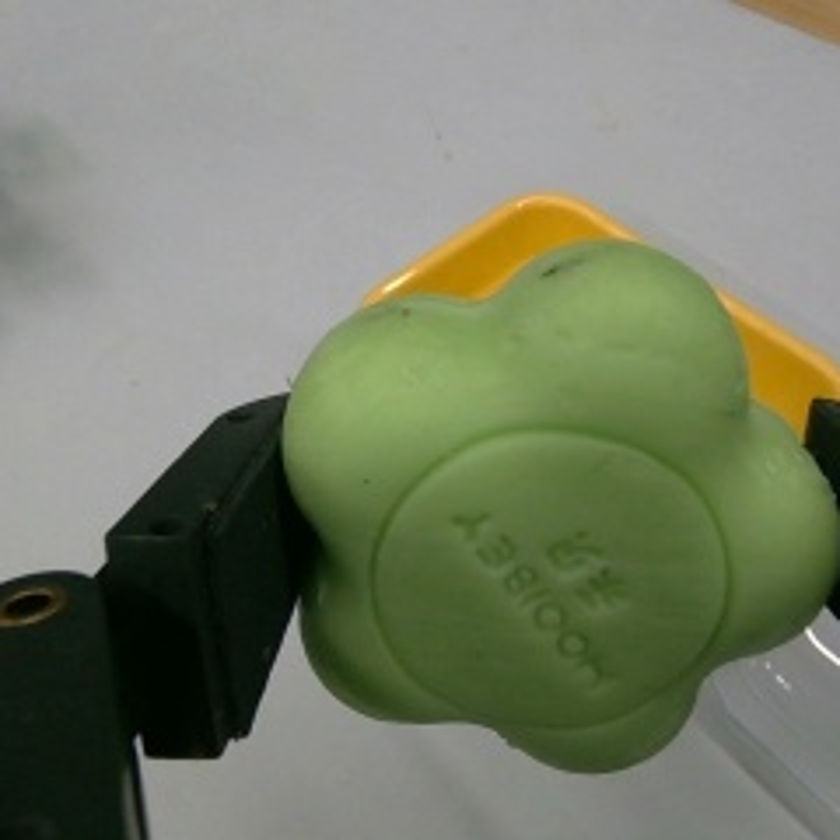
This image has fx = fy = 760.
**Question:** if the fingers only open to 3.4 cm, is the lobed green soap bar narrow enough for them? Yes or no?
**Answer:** no

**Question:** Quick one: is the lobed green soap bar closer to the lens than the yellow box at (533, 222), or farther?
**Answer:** closer

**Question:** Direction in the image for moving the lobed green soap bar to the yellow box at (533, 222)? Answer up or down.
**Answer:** up

